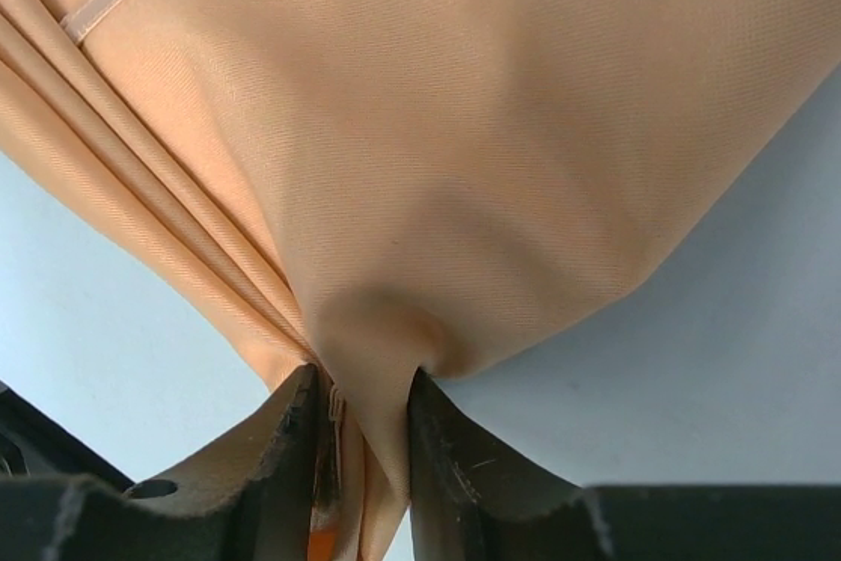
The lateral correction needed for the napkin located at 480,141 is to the right.
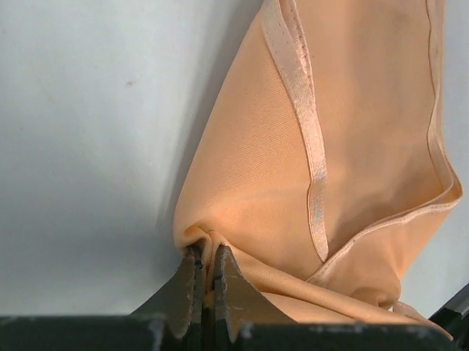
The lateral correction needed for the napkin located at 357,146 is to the right.
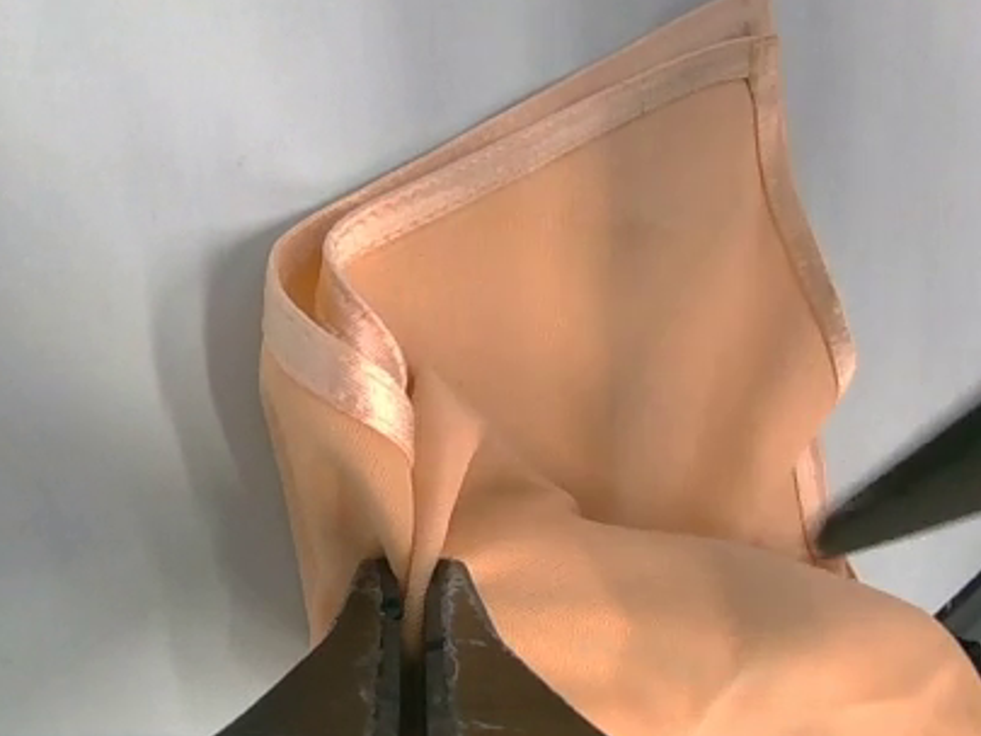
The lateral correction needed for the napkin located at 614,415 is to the right.
